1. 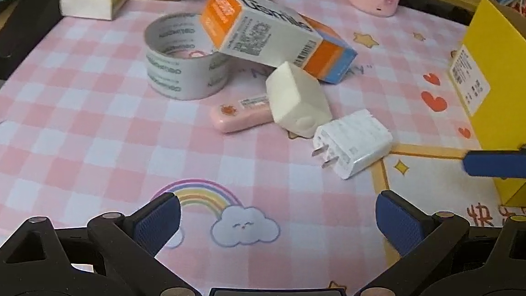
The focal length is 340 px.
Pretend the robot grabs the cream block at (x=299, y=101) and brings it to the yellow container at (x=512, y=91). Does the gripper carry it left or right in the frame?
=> right
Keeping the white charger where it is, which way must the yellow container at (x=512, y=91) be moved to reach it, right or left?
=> left
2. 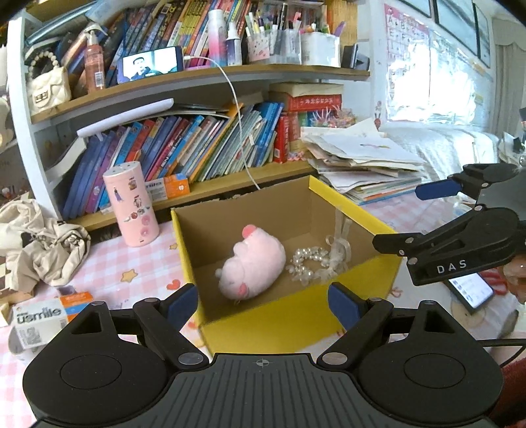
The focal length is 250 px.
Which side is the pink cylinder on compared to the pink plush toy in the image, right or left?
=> left
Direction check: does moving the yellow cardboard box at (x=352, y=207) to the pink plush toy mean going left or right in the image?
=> left
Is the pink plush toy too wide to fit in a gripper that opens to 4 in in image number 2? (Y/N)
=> N
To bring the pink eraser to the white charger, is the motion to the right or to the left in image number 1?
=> right
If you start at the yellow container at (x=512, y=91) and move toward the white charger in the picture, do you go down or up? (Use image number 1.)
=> down
